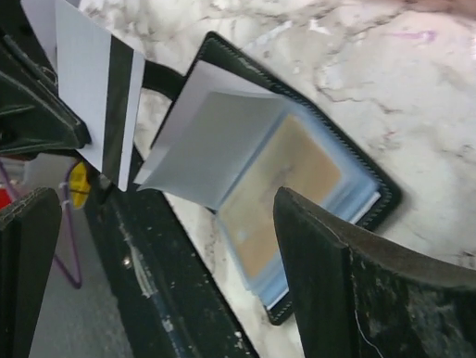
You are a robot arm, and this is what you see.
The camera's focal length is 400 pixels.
Along the approach axis only, how far from the fingertips to the card holder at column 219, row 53?
Answer:
5 in forward.
Side of the card holder with respect to the end effector: left or right?
Answer:
Right, that's it.
